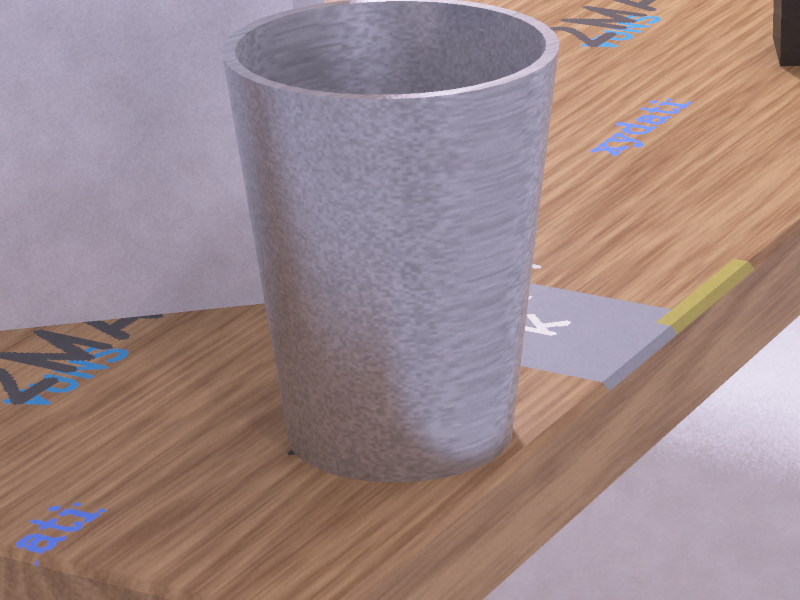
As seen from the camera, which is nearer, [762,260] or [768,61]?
[762,260]

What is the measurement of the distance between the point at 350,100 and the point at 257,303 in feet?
0.513

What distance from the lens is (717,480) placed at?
8.677 feet

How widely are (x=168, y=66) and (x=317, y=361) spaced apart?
0.382 ft

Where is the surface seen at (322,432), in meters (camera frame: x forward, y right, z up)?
(0.688, -0.018, -0.030)

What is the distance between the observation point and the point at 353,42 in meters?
0.710

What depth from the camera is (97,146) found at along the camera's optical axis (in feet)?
2.507

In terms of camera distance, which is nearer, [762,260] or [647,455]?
[762,260]

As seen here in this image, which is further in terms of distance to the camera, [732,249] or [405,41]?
[732,249]

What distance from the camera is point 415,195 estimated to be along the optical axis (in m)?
0.652

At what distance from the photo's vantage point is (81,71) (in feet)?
2.480

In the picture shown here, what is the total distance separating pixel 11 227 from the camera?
30.20 inches

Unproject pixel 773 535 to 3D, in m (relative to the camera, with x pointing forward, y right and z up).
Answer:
(2.543, 0.317, -0.200)

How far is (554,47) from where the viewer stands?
672 mm

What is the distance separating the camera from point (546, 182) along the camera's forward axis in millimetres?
871

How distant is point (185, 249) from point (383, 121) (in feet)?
0.486

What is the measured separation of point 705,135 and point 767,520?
1.695 metres

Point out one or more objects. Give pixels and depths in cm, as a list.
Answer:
- cup (394, 222): 65.5 cm
